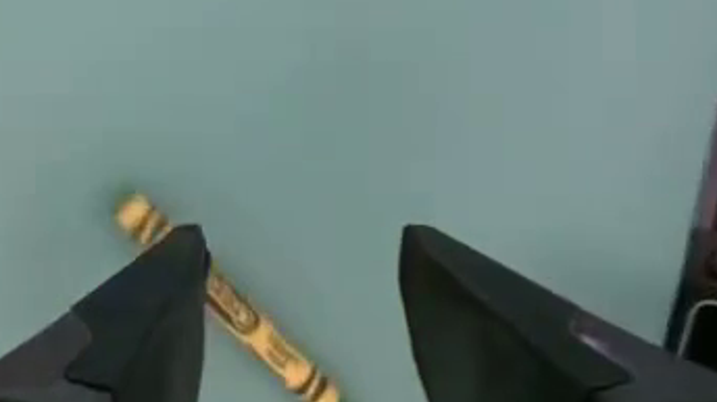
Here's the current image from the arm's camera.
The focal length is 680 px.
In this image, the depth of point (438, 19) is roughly 21.0 centimetres.
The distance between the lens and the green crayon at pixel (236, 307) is 18.9 centimetres.
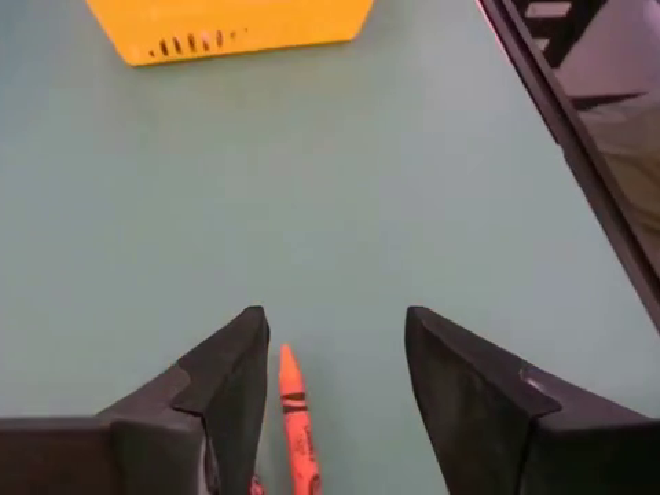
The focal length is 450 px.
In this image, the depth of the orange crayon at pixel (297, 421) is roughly 14.2 centimetres.
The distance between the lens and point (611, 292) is 19.7 centimetres.
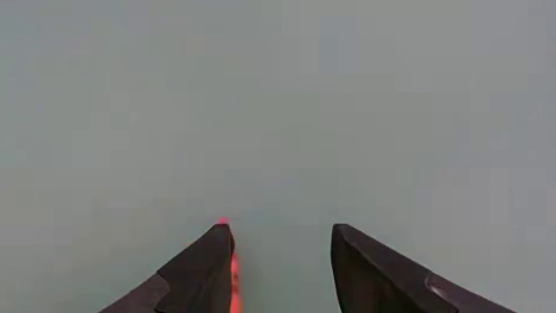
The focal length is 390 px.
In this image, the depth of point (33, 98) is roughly 15.2 centimetres.
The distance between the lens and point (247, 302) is 15.1 centimetres.
